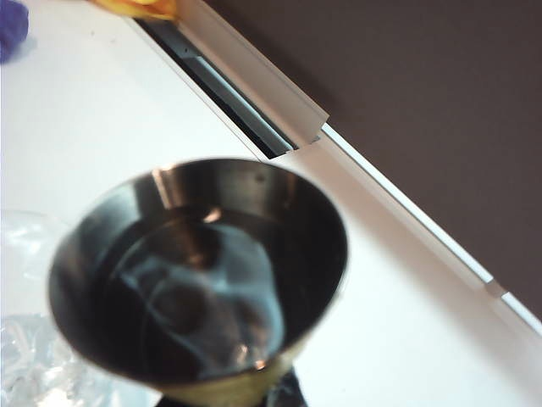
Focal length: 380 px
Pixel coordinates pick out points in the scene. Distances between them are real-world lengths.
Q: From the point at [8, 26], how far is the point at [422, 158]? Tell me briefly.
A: About 51.5 centimeters.
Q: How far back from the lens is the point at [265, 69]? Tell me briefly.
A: Maybe 58.9 centimeters.
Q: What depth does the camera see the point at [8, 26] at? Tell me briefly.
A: 43.6 centimeters from the camera.
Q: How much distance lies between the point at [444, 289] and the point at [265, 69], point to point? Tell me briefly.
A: Around 40.0 centimeters, point to point.
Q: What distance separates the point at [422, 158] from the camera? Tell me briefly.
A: It's about 49.4 centimeters away.
